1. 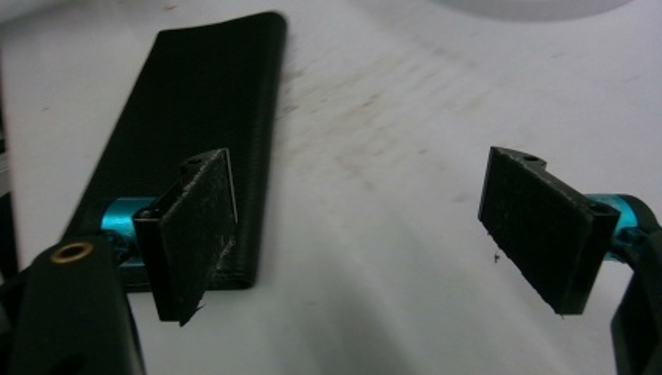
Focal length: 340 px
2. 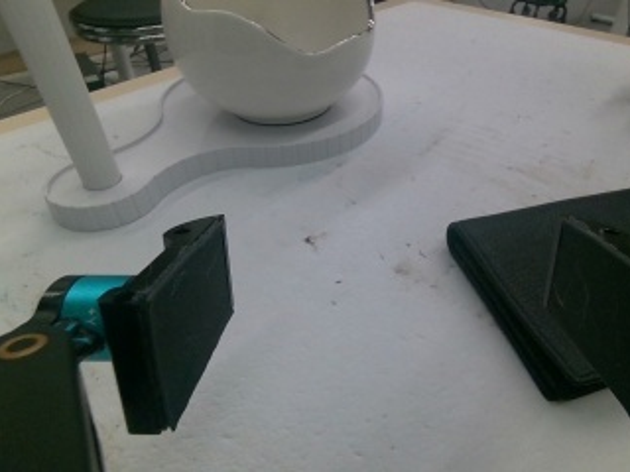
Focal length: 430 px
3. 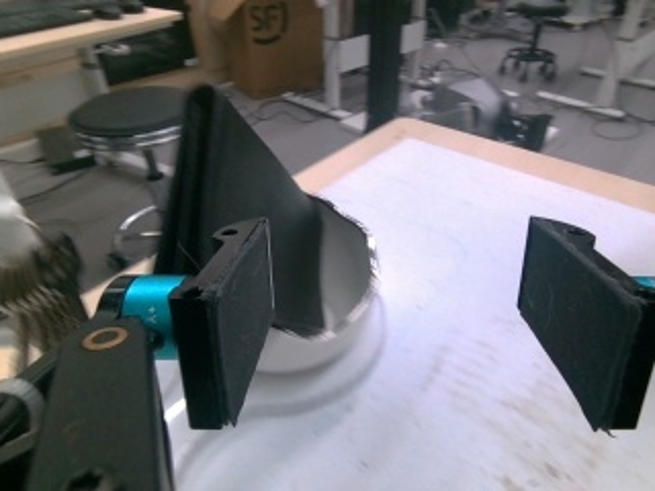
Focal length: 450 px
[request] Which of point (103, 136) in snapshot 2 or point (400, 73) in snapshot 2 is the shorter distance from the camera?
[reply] Point (103, 136) in snapshot 2, by the look of it.
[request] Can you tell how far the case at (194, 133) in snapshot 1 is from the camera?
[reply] Maybe 17.8 centimeters.
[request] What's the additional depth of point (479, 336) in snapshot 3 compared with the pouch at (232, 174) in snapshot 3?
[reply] 14.5 centimeters farther.
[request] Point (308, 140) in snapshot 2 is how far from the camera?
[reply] Point (308, 140) in snapshot 2 sits about 28.2 centimeters away.
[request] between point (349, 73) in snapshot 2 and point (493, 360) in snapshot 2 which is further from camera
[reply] My answer is point (349, 73) in snapshot 2.
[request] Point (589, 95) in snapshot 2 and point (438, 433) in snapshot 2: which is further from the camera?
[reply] Point (589, 95) in snapshot 2 is the more distant one.
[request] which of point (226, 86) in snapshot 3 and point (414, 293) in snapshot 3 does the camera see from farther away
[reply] My answer is point (226, 86) in snapshot 3.
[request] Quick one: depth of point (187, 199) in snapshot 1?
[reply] Estimated at 8.2 centimeters.
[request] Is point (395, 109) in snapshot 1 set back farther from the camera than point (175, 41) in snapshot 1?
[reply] nope
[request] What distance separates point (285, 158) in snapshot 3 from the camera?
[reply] Point (285, 158) in snapshot 3 sits about 195.8 centimeters away.
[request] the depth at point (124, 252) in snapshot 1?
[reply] About 7.5 centimeters.
